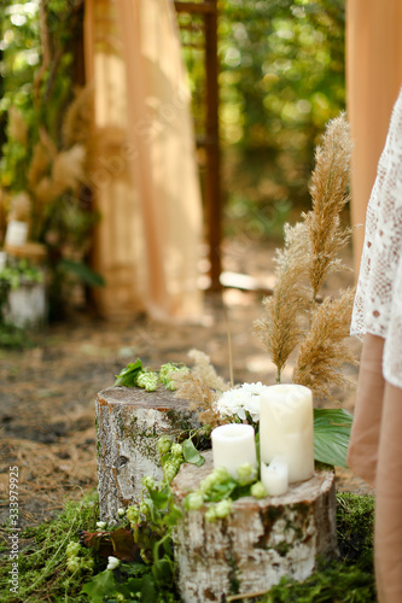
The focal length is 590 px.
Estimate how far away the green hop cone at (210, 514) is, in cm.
96.5
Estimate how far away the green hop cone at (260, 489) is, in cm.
99.1
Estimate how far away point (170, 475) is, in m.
1.15
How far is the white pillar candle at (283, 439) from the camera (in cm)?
104.9
